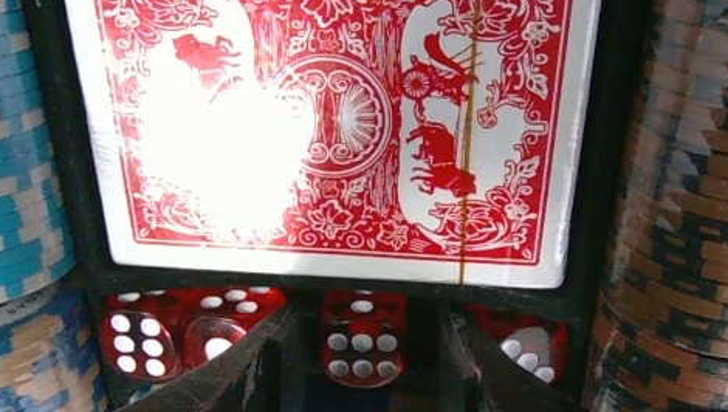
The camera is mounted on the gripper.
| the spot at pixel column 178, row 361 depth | 5.6 inches |
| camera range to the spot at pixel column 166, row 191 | 5.1 inches |
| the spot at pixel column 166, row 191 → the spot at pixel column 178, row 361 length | 1.5 inches |
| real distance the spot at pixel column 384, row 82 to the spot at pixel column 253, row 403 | 2.2 inches |
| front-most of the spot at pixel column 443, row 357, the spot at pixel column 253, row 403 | The spot at pixel column 253, row 403 |
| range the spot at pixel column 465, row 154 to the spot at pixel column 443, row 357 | 1.5 inches |
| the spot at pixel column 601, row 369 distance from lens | 4.9 inches |
